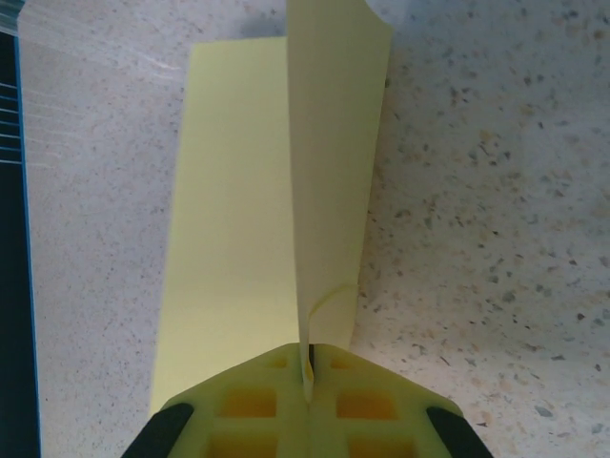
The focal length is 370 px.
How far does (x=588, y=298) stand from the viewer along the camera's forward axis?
0.105m

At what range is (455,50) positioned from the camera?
0.420 feet

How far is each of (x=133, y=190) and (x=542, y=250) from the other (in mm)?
267

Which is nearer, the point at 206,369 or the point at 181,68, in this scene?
the point at 206,369

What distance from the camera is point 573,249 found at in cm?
10.7

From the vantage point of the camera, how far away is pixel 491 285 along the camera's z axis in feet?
0.398

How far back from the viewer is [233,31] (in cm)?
20.3

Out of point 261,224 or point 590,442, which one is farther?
point 261,224

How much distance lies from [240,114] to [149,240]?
12.9 cm

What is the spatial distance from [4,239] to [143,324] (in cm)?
33.2

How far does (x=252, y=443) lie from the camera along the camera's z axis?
0.191 feet

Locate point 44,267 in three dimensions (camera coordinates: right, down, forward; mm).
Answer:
(-306, 46, 431)

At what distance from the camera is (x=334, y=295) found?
0.129 metres

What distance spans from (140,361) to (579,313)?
0.277 metres

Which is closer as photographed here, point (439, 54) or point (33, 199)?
point (439, 54)

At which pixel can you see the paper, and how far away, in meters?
[238,209], 0.193 meters

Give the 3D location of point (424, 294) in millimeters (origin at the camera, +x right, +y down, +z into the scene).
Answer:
(44, 24, 136)

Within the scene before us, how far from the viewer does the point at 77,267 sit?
1.184 feet
